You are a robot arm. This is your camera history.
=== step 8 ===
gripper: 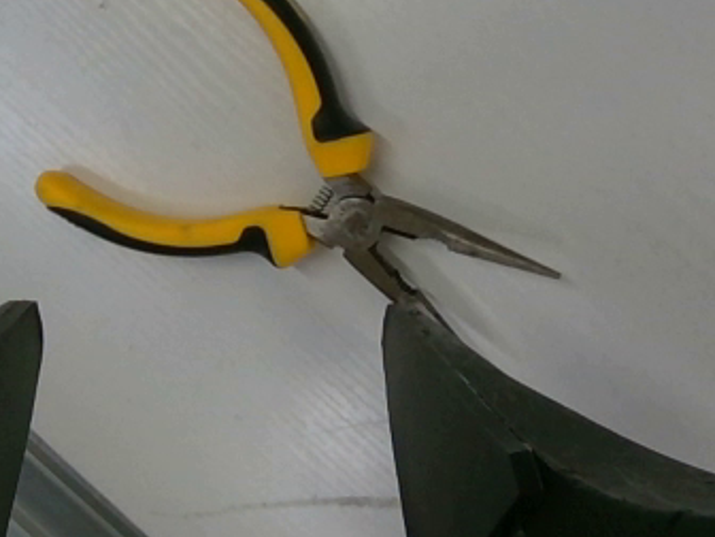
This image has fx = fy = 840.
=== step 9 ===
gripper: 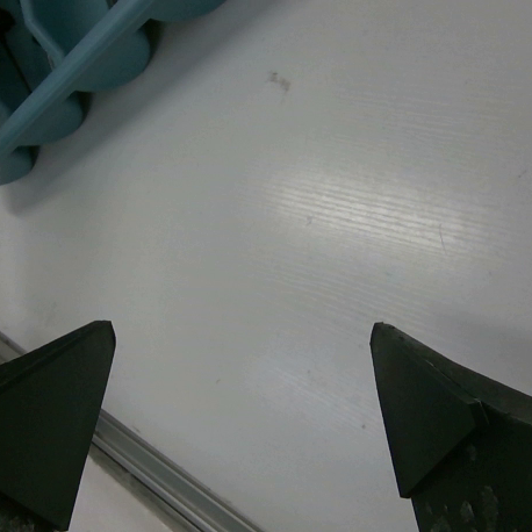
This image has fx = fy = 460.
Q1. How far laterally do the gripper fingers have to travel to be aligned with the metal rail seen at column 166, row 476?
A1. left 9.1 centimeters

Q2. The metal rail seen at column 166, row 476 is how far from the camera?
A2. 48.2 centimeters

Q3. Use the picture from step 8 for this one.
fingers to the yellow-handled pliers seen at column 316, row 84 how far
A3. 10.8 centimeters

